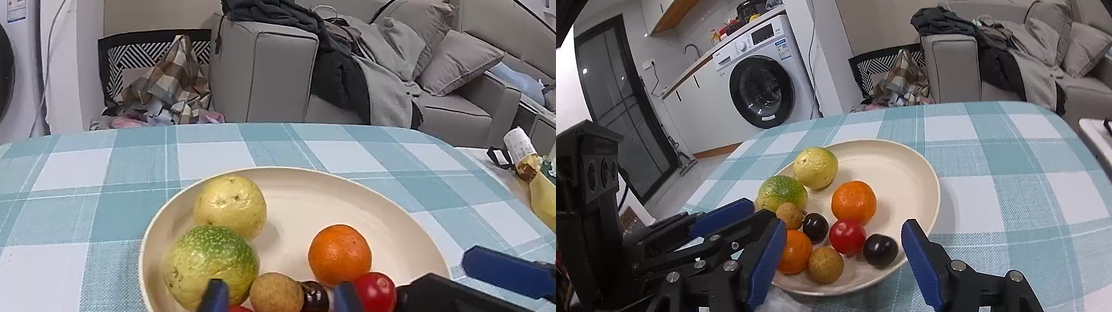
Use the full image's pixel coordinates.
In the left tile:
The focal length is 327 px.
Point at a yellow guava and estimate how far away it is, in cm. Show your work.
Pixel: (231, 205)
Edge pixels: (196, 193), (266, 213)
Apparent span = √((266 - 196)² + (213 - 193)²) = 73 px
Physical span ≈ 4.5 cm
Depth = focal length · physical span / apparent span = 327 · 4.5 / 73 = 20.2 cm
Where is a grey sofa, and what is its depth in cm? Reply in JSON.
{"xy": [268, 68], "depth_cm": 81.6}
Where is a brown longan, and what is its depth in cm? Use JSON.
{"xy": [276, 295], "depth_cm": 15.4}
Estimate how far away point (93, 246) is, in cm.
20.3
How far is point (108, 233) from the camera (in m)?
0.217
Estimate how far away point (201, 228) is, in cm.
16.4
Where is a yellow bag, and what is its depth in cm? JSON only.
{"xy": [554, 205], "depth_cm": 45.6}
